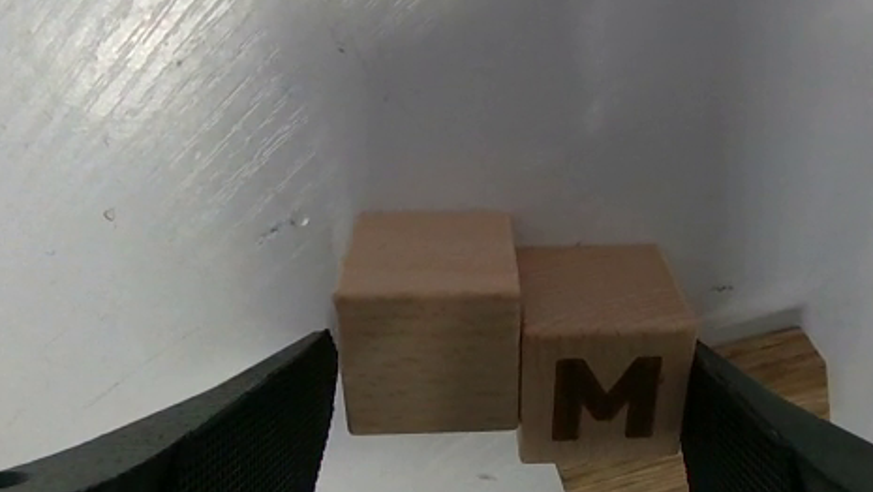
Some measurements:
If this photo were cropped to just its left half, would most of the pale tan board near 601,489 survive the crop? no
If the arm reached for the image centre instead of the pale tan board near 601,489, which way would it be off from the pale tan board near 601,489, left or right? left
